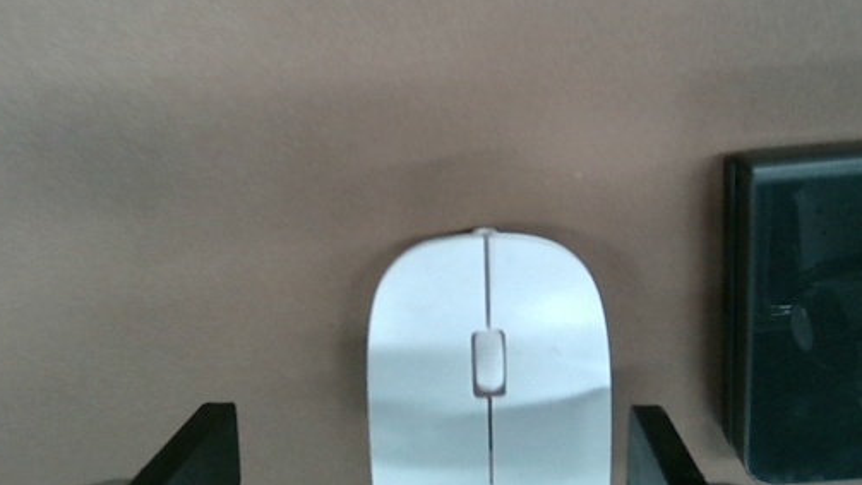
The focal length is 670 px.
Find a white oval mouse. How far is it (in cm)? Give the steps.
Location: (487, 340)
Endpoints: (369, 413), (610, 413)
Size in pixels = 610 - 369 = 241 px
Physical size: about 5.6 cm
Depth = focal length * physical size / size in pixels = 670 * 5.6 / 241 = 15.6 cm
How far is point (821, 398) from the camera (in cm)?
15.8
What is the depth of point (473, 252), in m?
0.149
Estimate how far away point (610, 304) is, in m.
0.166
